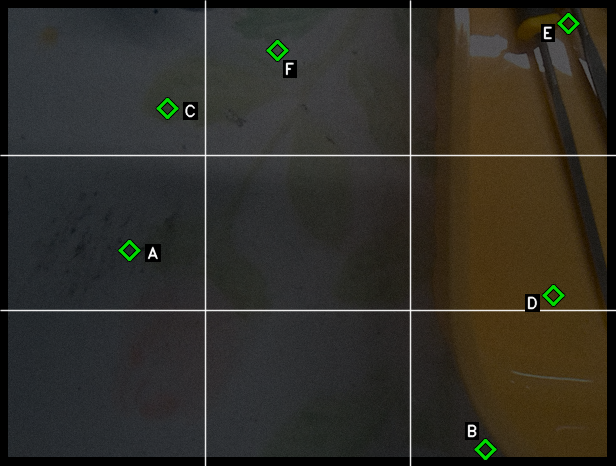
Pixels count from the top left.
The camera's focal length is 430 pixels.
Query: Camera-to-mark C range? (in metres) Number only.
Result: 0.182
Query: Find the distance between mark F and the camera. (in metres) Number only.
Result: 0.180
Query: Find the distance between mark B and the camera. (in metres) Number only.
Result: 0.168
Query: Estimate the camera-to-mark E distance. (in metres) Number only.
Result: 0.169
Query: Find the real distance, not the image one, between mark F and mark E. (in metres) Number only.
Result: 0.129
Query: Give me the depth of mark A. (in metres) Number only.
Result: 0.180
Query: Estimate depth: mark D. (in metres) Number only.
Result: 0.166
